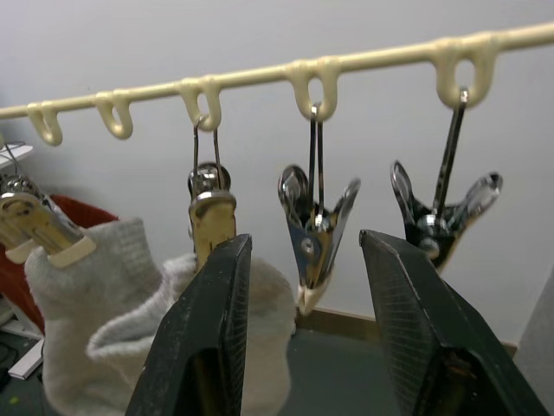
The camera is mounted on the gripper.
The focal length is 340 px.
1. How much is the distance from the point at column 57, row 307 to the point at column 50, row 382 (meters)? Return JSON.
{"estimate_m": 0.075}
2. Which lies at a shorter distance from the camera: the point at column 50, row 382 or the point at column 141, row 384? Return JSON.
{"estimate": "point at column 141, row 384"}
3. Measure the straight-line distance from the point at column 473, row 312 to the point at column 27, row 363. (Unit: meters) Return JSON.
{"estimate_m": 1.295}
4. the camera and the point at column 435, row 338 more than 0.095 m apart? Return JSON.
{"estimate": false}
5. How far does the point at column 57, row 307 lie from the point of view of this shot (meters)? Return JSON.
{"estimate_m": 0.205}
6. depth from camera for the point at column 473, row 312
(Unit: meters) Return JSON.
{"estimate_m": 0.066}
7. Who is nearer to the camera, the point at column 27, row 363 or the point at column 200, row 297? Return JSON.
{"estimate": "point at column 200, row 297"}
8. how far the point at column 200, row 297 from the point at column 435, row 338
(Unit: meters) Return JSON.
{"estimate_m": 0.046}
